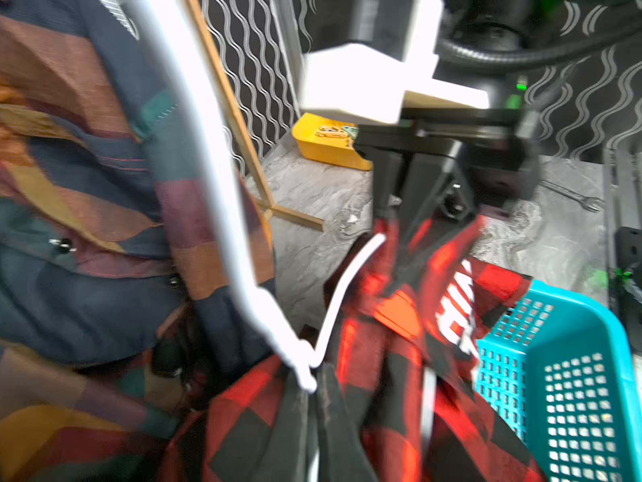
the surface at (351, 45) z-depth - 10 cm
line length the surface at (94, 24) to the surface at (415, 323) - 21 cm
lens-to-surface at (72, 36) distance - 13 cm
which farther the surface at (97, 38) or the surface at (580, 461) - the surface at (580, 461)
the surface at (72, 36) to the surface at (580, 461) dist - 49 cm
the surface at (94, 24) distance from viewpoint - 13 cm
